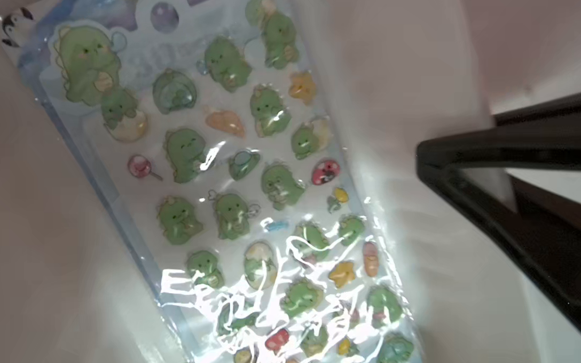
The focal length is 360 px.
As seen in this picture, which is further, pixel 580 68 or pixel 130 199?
pixel 580 68

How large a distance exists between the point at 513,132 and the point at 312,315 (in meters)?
0.115

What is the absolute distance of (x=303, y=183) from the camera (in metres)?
0.167

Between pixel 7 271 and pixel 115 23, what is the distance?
0.356 feet

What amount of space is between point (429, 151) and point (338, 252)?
2.53 inches

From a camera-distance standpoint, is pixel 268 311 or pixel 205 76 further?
pixel 268 311

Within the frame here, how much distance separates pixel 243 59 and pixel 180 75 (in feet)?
0.088

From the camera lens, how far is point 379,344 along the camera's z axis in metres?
0.192

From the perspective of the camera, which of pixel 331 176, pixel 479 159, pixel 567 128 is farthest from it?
pixel 331 176

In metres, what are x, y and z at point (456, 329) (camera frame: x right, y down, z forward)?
(0.079, 0.066, 0.176)

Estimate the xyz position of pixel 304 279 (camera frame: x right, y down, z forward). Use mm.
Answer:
(6, 45, 175)

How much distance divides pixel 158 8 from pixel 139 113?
0.040 metres

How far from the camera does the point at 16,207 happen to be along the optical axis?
142 millimetres

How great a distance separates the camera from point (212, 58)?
0.483ft

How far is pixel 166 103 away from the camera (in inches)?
5.74

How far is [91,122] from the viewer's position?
0.141 m

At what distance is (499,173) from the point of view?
0.424ft

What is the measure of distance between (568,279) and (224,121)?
0.130 m

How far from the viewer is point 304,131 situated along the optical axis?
0.535 feet

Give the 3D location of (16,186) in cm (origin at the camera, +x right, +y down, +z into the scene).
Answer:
(-11.3, 0.2, 14.0)

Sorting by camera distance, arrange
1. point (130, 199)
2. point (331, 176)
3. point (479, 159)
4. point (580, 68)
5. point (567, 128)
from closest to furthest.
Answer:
point (567, 128) → point (479, 159) → point (130, 199) → point (331, 176) → point (580, 68)

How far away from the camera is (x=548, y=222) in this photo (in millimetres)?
123
